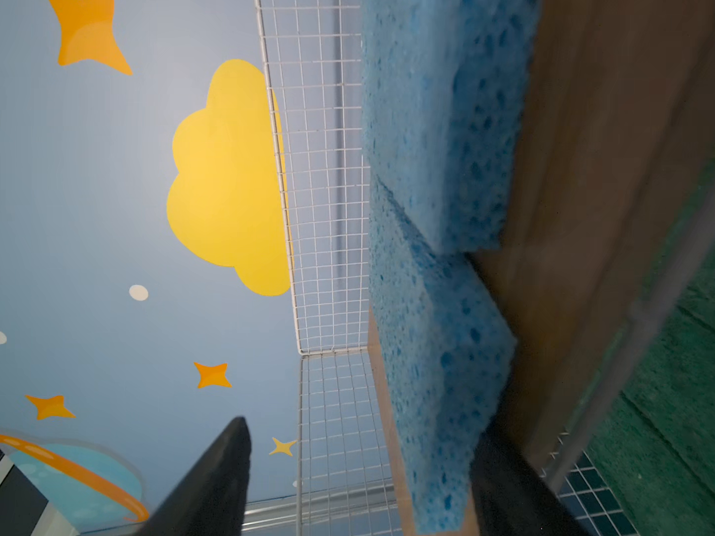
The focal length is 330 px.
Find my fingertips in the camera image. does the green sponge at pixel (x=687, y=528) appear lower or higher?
lower

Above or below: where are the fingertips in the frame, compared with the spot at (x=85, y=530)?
above

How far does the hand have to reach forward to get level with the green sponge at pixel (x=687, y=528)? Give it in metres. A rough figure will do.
0.04

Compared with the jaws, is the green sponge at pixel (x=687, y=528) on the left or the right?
right

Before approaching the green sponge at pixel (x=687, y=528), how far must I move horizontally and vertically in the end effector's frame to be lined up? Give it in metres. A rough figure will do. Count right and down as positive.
[0.19, 0.12]

